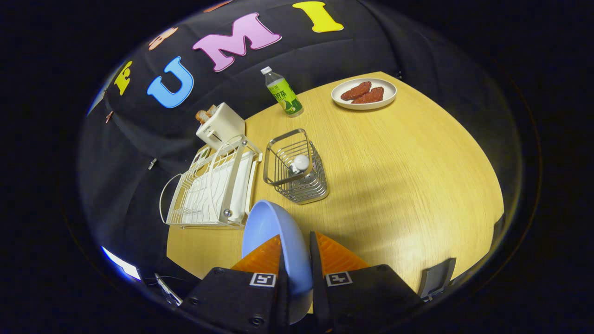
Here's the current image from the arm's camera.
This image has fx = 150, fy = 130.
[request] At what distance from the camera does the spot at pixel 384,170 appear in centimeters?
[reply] About 23.8 cm.
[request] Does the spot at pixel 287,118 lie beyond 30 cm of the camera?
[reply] Yes.
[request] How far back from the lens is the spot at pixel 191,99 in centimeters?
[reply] About 53.8 cm.
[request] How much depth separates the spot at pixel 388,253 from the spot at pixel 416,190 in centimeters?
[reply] About 2.9 cm.
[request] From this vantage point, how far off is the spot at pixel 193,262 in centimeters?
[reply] About 29.7 cm.
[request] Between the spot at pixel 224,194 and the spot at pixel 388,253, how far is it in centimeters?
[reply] About 29.3 cm.
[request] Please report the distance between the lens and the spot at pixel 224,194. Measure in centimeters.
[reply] About 25.2 cm.
